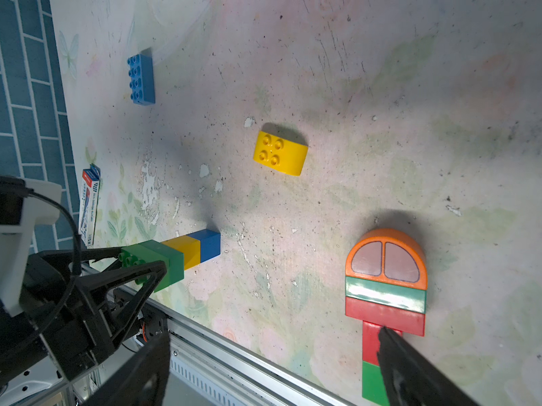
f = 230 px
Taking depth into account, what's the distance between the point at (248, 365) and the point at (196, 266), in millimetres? 162 millimeters
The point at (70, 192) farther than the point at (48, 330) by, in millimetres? 467 millimeters
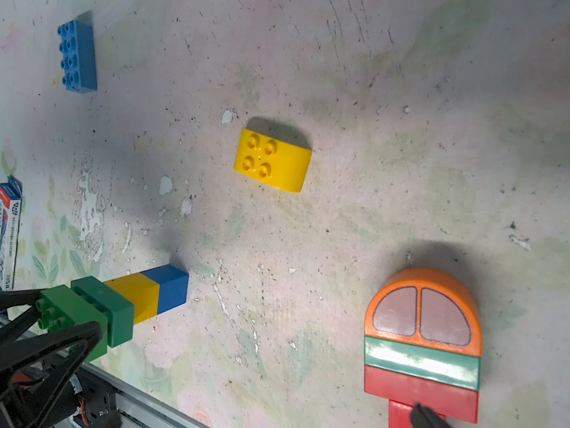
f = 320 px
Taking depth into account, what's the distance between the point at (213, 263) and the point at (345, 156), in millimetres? 156 millimeters
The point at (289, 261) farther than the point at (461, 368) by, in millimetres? 85 millimeters
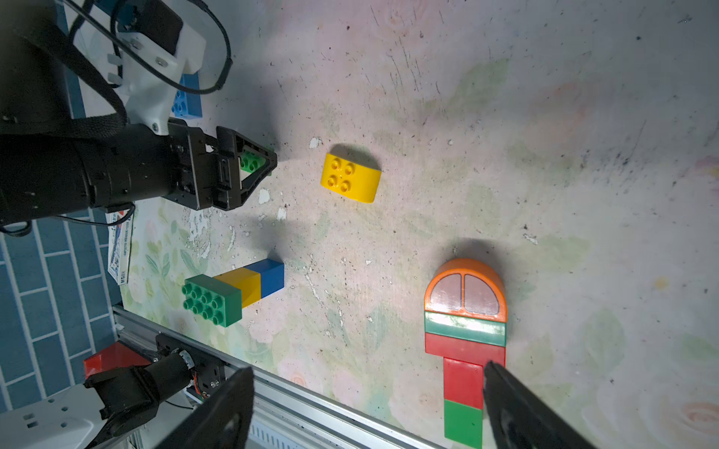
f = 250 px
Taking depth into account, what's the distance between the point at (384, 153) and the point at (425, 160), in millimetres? 42 millimeters
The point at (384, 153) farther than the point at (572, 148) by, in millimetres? 64 millimeters
